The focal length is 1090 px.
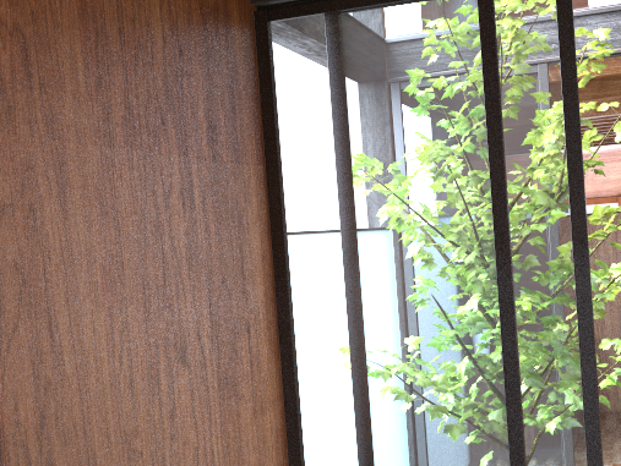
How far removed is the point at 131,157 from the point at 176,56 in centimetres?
44

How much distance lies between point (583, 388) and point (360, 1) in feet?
4.59

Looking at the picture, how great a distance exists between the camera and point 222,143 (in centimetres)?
324

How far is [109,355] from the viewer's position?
243 cm

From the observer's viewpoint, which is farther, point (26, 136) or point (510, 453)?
point (510, 453)

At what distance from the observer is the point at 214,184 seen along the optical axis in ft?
10.3

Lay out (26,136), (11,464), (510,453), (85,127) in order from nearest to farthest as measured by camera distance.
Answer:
1. (11,464)
2. (26,136)
3. (85,127)
4. (510,453)

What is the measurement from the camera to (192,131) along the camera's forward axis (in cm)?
302

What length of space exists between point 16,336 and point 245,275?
133cm

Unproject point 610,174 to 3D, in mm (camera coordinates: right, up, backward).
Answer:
(2303, 446, -8591)

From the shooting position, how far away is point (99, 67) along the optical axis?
8.22ft

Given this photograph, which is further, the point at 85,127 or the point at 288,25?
the point at 288,25

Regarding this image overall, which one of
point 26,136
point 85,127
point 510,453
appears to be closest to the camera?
point 26,136

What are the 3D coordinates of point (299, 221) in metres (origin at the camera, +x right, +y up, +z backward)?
(-0.04, 0.04, -3.60)

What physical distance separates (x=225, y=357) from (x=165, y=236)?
1.66ft

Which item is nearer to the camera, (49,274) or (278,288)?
(49,274)

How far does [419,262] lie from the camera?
349 centimetres

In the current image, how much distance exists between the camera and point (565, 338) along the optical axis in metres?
3.41

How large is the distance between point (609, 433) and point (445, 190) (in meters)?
4.78

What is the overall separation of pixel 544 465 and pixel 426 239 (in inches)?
31.5

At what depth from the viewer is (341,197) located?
11.7 feet

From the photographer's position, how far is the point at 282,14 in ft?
11.8

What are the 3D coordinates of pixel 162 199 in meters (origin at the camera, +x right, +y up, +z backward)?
(-0.38, 0.08, -2.78)
